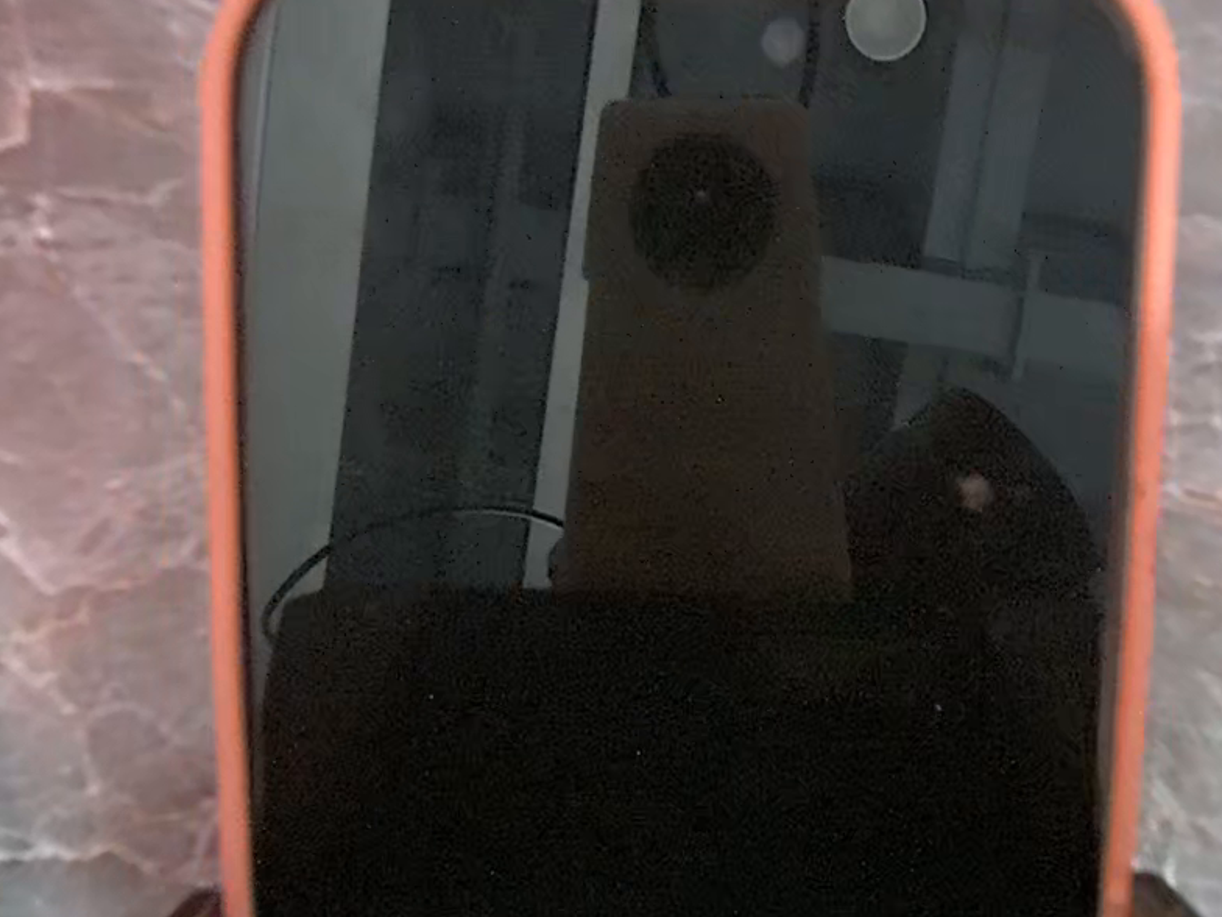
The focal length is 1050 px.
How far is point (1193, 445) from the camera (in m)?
0.093
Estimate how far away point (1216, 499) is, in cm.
9.3
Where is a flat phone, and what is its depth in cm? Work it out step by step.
Position in the image: (683, 540)
Opposite edges: (217, 591), (1151, 591)
Apparent size = 1151 - 217 = 934 px
True size ~ 7.6 cm
Depth = focal length * true size / apparent size = 1050 * 7.6 / 934 = 8.5 cm
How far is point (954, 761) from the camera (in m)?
0.085
